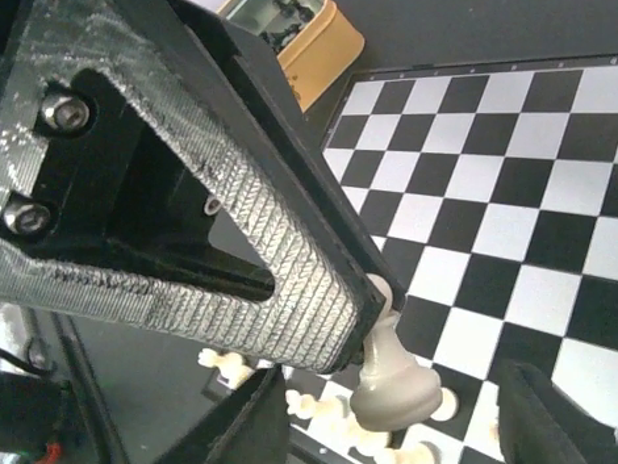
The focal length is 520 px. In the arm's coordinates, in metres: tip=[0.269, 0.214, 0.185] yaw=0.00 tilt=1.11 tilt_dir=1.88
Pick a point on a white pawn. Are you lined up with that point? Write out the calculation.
White pawn: pixel (414, 462)
Spot straight below the gripper: (393, 392)
Gap right in the picture ≈ -0.084 m (as if seen from straight overhead; perspective puts the point's pixel right of the landing spot)
Gap up in the picture ≈ 0.009 m (as if seen from straight overhead; perspective puts the point's pixel below the landing spot)
Picture right, in the arm's axes = (cos(yaw), sin(yaw)) = (cos(0.00), sin(0.00)) = (1.000, 0.000)
Picture up, in the arm's axes = (-sin(yaw), cos(yaw)) = (0.000, 1.000)
Move = gap right × picture right + gap up × picture up = -0.084 × (1.000, 0.000) + 0.009 × (0.000, 1.000) = (-0.084, 0.009) m
New position = tip + move = (0.269, 0.214) + (-0.084, 0.009) = (0.185, 0.223) m
Length of the move = √((-0.084)² + 0.009²) = 0.084 m
Lined up (within 0.02 m)? 0.084 ≥ 0.02, so no
